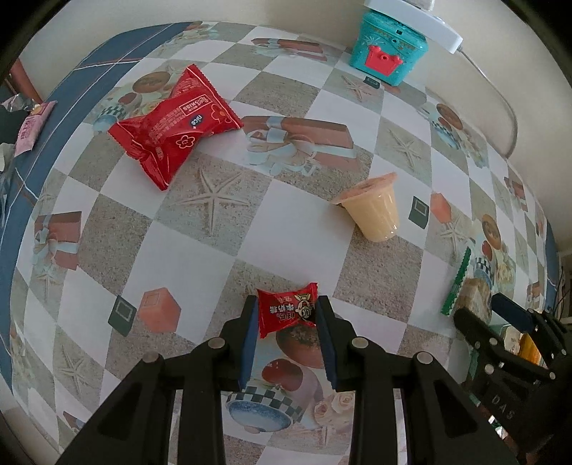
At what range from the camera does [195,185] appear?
0.140 m

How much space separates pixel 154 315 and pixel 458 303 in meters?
0.232

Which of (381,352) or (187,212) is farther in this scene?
(187,212)

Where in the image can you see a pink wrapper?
(30, 127)

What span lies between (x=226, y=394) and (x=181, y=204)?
12.9cm

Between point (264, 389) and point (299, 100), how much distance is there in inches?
9.09

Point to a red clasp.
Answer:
(382,60)

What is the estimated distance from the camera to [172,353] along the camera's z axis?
0.376 ft

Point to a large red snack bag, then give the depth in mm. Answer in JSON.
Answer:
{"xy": [172, 131], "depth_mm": 110}

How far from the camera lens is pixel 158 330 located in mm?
116

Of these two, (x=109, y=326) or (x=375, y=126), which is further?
(x=375, y=126)

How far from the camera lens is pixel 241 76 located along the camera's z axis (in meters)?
0.170

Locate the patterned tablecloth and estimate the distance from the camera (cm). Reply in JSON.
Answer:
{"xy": [200, 272], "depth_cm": 12.9}

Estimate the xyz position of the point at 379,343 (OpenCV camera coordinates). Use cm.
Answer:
(6.6, 6.9, 13.3)

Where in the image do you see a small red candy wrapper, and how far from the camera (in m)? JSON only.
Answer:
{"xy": [286, 307], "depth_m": 0.118}

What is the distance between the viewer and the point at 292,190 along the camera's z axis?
14.8cm

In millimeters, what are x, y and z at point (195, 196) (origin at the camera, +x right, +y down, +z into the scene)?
(-61, -34, 138)

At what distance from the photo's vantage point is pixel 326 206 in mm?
148

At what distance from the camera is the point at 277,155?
0.152 meters

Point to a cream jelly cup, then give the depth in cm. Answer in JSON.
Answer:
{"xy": [375, 211], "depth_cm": 11.9}

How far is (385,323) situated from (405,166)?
0.445ft

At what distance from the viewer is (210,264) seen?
130 mm

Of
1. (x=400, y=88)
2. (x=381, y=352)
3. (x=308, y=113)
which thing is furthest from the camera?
(x=400, y=88)
